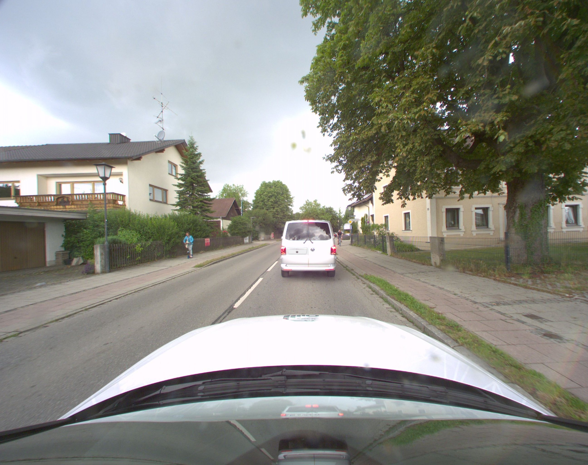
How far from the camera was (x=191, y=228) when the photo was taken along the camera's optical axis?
55.1ft

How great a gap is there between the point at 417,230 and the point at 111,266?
1760 cm

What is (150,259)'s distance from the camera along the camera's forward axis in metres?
11.3

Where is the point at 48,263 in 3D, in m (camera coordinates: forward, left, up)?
(11.64, 13.21, -1.67)

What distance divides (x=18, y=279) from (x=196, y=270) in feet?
20.4

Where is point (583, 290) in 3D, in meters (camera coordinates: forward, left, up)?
(4.29, -5.56, -1.14)

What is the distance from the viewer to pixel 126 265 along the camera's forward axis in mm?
9688

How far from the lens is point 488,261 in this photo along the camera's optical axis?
6.89m

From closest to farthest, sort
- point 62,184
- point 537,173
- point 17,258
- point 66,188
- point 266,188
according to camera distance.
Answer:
1. point 537,173
2. point 17,258
3. point 62,184
4. point 66,188
5. point 266,188

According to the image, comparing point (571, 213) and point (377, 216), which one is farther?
point (377, 216)

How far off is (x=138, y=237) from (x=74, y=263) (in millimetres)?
3787

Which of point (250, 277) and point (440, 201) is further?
point (440, 201)

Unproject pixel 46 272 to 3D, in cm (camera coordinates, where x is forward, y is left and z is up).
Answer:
(984, 1124, -182)

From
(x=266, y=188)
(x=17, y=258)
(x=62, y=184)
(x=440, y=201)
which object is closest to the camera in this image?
(x=17, y=258)

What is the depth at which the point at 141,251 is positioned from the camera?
10.6m

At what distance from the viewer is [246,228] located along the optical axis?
28.0 metres

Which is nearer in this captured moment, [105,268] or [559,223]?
[105,268]

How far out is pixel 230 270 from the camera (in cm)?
920

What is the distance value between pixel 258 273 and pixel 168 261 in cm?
637

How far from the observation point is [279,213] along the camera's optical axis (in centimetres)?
5179

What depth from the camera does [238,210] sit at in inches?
1982

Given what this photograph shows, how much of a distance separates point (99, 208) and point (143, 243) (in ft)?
23.1

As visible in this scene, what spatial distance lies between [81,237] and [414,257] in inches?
704
